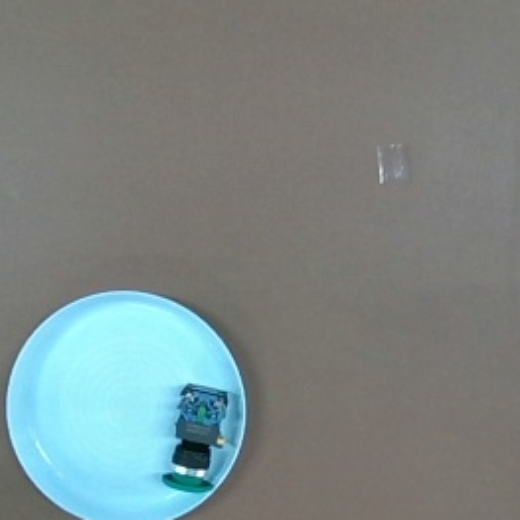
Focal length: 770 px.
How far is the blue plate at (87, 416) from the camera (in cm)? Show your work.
Real size ≈ 18.4 cm
Opposite edges: (6, 410), (246, 410)
Size in the image = 246 − 6 = 240 px
Depth = focal length × real size ÷ size in the image = 770 × 18.4 ÷ 240 = 59.0 cm
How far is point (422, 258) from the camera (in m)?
0.587
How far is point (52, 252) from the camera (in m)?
0.592
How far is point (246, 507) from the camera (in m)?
0.605
